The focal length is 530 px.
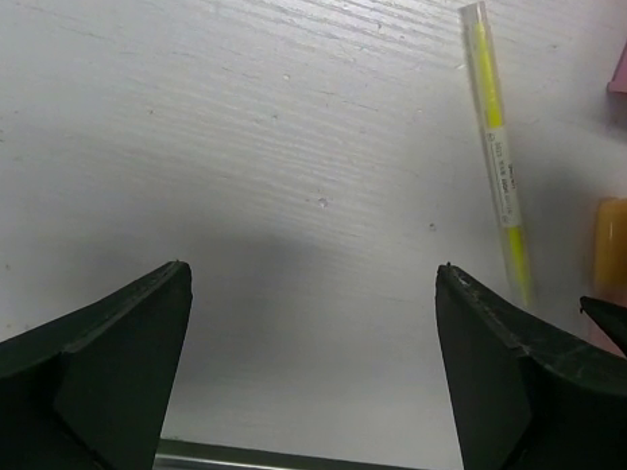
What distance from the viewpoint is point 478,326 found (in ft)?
0.343

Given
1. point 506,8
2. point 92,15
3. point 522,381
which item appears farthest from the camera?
point 506,8

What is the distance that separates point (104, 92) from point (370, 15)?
4.41 inches

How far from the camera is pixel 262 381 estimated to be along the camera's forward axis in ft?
0.856

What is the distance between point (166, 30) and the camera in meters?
0.206

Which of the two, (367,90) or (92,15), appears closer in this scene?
(92,15)

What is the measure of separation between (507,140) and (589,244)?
7.4 centimetres

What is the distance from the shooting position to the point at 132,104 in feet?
0.700

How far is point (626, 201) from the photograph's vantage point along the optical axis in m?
0.243

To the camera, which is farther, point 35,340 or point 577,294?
point 577,294

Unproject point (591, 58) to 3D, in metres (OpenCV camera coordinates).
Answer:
(0.127, -0.081, 0.234)

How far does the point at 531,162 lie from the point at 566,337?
173mm

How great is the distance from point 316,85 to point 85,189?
10.5cm

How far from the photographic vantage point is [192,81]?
8.41 inches

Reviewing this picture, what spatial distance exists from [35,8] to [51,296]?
0.118 meters

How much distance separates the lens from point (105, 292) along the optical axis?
0.236 m

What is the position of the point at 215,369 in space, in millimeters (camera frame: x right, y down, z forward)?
(-47, 64, 255)

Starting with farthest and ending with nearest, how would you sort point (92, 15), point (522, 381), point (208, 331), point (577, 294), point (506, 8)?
point (577, 294), point (208, 331), point (506, 8), point (92, 15), point (522, 381)

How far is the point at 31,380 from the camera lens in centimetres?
7.4

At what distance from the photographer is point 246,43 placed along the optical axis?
212mm

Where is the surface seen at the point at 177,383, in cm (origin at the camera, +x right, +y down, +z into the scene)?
(-6.4, 7.0, 25.5)

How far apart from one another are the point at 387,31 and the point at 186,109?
90 millimetres

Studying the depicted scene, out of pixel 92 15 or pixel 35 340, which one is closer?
pixel 35 340
